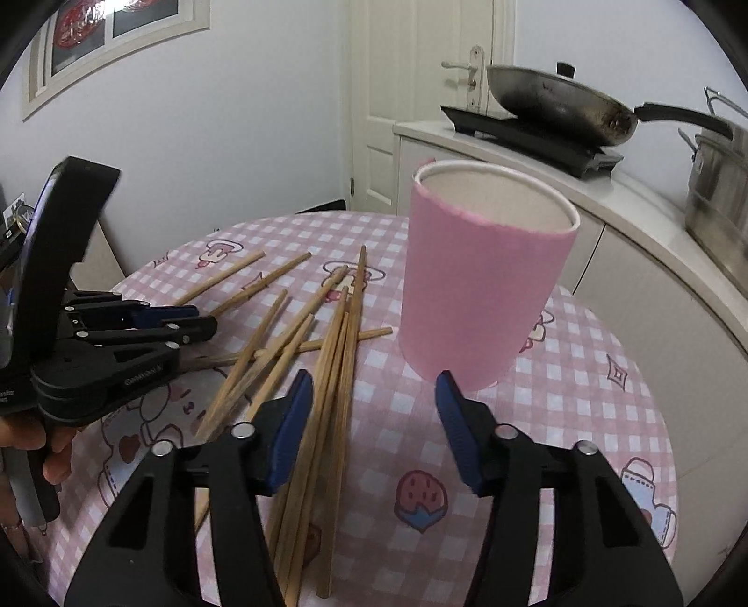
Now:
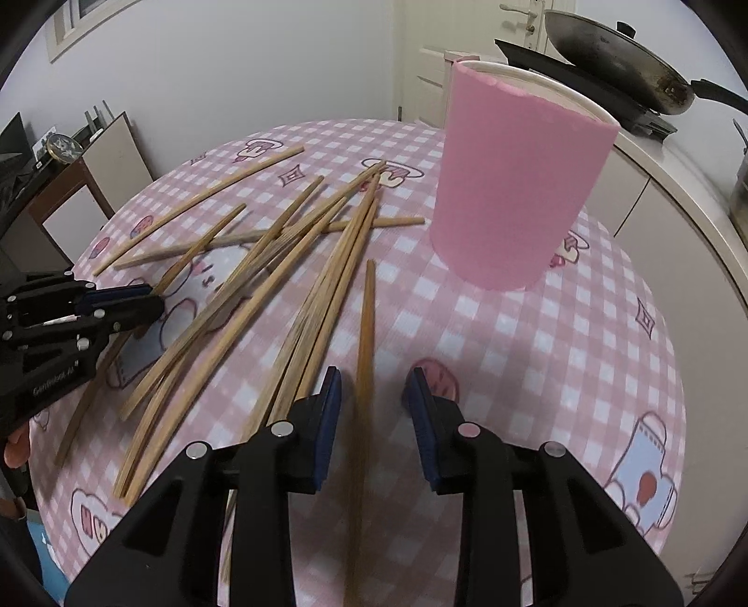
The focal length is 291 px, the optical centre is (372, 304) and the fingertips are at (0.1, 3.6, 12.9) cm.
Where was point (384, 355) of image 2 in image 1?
[372, 474]
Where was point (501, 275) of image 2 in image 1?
[473, 375]
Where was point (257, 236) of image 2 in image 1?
[231, 360]
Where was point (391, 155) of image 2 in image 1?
[351, 254]
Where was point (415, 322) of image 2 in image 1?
[396, 439]
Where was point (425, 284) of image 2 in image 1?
[400, 398]
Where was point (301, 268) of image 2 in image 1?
[278, 393]
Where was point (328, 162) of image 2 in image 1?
[290, 268]
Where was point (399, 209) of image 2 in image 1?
[366, 319]
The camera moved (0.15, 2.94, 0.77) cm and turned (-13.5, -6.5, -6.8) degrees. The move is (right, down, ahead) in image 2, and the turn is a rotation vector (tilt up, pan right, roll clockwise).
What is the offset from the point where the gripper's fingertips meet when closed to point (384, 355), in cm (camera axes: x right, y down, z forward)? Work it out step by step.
In image 1: (372, 474)
Lens distortion: too large to triangulate
Estimated depth ≈ 13.6 cm
Right of the camera = (x − centre x) × depth / focal length = (384 − 372) × 13.6 / 291 = 0.6 cm
Down from the camera = (y − centre y) × depth / focal length = (355 − 304) × 13.6 / 291 = 2.4 cm
From the fingertips = (right, down, depth) − fingertips = (0.6, 2.4, 13.6) − (0.1, 3.6, 12.9) = (0.5, -1.2, 0.7) cm
Between the fingers? maybe
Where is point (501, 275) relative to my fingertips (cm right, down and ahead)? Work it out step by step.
In image 1: (473, 375)
Lens distortion: too large to triangulate
Estimated depth ≈ 14.6 cm
Right of the camera ≈ 7.0 cm
Down from the camera ≈ -1.6 cm
From the fingertips = (right, down, depth) − fingertips = (7.0, -1.6, 14.6) − (0.1, 3.6, 12.9) = (6.9, -5.2, 1.7) cm
Between the fingers? no
